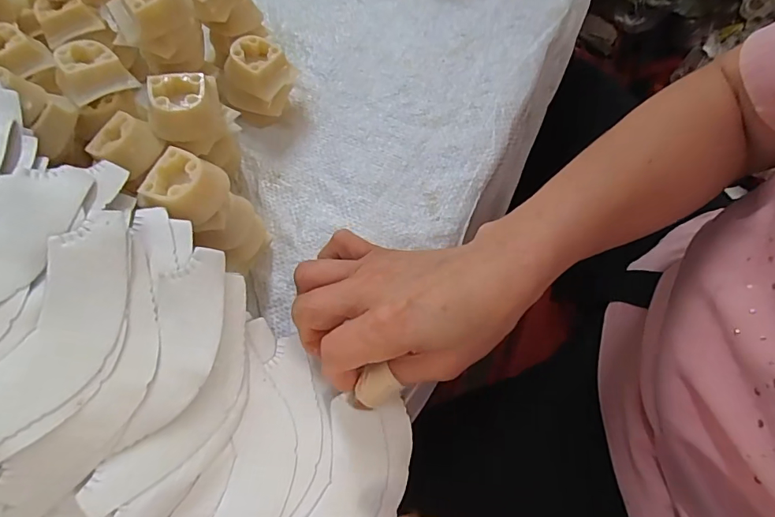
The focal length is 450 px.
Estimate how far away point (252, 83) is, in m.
0.304
